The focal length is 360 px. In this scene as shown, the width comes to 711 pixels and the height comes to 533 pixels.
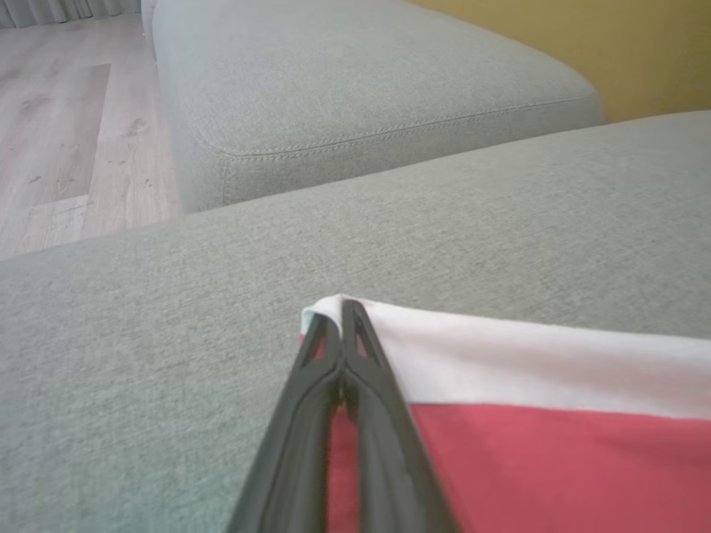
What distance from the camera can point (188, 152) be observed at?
384 millimetres

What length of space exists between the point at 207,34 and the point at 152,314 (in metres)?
0.593

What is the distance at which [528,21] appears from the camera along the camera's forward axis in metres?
0.629

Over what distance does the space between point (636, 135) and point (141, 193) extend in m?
0.960

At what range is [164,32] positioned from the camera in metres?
0.722

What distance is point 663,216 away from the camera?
0.190 meters

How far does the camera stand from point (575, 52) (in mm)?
570

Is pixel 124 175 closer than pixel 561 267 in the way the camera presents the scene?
No

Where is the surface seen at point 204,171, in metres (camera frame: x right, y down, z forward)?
(-0.152, -0.096, 0.360)

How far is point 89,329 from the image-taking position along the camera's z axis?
13.6cm

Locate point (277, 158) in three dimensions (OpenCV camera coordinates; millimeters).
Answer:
(-74, -102, 343)

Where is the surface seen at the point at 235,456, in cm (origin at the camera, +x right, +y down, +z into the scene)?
(-3.4, 5.4, 9.9)

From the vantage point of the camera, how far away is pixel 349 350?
0.080 m

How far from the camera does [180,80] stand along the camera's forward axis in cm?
47.9

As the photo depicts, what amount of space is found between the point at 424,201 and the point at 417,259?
0.056m

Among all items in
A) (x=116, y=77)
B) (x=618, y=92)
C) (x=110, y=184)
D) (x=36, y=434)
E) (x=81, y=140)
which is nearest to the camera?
(x=36, y=434)

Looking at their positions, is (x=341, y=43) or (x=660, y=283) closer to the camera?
(x=660, y=283)

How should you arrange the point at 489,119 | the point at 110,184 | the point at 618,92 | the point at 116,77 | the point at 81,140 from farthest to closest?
the point at 116,77 > the point at 81,140 > the point at 110,184 > the point at 618,92 > the point at 489,119

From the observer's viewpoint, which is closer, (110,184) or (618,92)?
(618,92)

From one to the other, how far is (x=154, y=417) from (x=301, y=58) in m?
0.453

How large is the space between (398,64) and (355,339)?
0.442 m

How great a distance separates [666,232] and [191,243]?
0.774 ft

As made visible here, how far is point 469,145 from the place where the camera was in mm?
414
